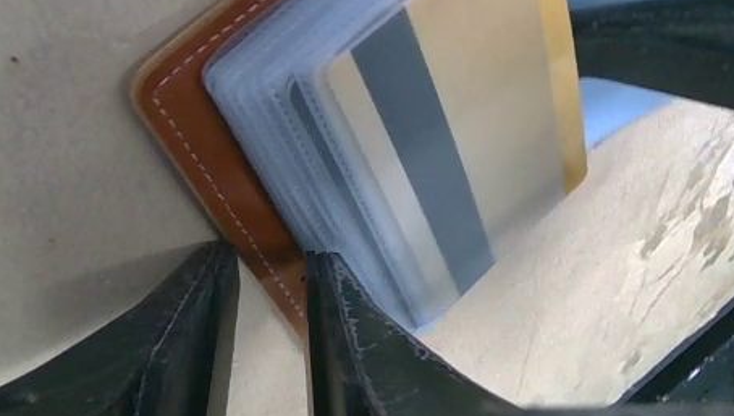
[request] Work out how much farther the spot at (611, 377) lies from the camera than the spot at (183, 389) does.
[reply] 25.1 centimeters.
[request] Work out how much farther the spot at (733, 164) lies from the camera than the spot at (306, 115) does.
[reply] 18.0 centimeters.
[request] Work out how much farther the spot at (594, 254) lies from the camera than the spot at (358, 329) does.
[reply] 16.7 centimeters.
